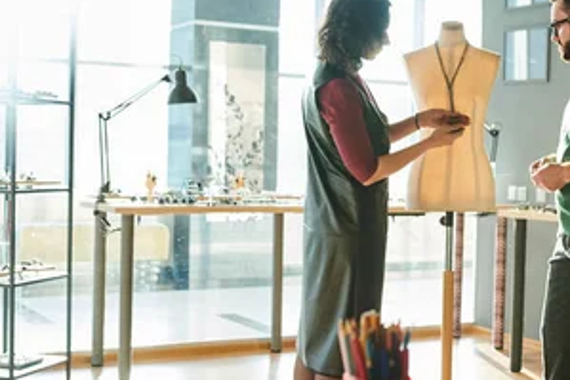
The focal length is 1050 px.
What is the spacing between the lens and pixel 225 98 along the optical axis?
7126 mm

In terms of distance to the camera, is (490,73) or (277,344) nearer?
(490,73)

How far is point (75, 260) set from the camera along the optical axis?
6.09 m

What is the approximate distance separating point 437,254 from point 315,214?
526 centimetres

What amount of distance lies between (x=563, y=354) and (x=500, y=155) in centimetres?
342

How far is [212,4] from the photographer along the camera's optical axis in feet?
22.2

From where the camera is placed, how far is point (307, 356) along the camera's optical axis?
9.93ft

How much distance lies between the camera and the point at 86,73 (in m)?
6.31

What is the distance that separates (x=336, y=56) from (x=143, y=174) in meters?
3.82

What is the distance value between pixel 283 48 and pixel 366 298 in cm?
465

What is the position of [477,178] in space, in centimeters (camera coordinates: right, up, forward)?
(66, 4, 360)

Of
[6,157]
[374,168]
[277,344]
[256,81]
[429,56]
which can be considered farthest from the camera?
[256,81]

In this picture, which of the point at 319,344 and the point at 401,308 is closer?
the point at 319,344

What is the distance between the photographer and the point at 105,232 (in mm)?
5641

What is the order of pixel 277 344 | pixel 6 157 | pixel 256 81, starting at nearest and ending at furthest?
1. pixel 6 157
2. pixel 277 344
3. pixel 256 81

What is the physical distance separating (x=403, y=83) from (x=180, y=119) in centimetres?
249

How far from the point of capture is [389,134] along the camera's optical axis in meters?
3.15

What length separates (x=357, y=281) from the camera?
2.99 metres

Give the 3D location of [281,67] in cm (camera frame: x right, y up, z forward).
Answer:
(-2, 86, 752)

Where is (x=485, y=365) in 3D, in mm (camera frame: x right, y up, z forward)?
(1106, -972, 5761)

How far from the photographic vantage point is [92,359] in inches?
224

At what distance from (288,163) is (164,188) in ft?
3.98

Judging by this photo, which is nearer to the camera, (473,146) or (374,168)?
(374,168)
